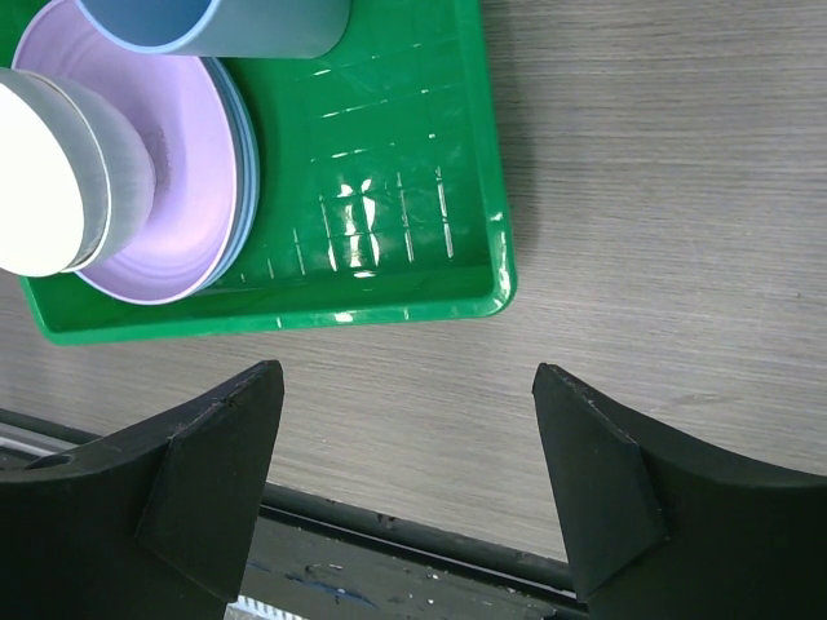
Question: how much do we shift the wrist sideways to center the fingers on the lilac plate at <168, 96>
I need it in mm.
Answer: left: 161mm

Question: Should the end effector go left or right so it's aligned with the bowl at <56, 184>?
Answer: left

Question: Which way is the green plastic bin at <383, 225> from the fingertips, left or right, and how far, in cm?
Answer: left: 1.9cm

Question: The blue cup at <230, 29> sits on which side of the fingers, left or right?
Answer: left

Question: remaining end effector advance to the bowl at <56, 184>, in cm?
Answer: 14.0cm

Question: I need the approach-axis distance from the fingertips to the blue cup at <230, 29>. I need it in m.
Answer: 0.139m

